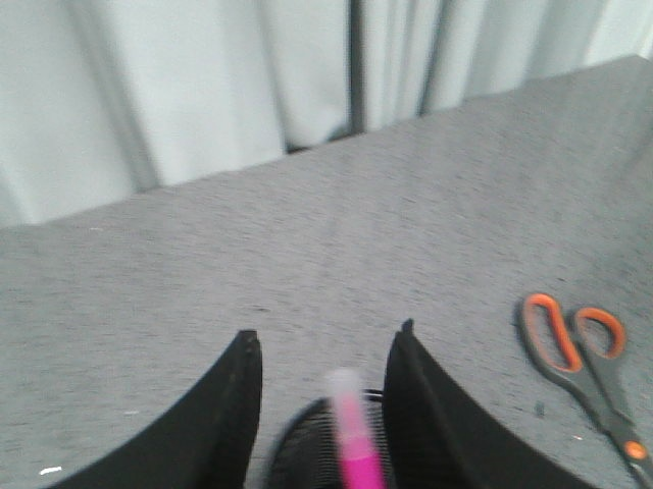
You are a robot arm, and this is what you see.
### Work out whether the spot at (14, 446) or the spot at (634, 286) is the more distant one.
The spot at (634, 286)

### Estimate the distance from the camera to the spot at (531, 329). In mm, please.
371 mm

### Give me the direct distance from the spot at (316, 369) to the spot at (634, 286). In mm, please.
272 mm

